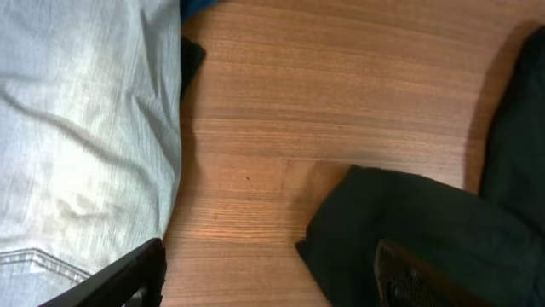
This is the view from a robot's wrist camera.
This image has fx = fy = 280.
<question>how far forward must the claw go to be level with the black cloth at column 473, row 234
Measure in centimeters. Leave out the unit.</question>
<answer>19.1</answer>
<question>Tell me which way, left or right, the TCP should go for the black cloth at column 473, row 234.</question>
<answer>right</answer>
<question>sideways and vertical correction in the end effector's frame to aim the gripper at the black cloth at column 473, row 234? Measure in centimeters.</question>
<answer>right 24.9, down 16.7</answer>
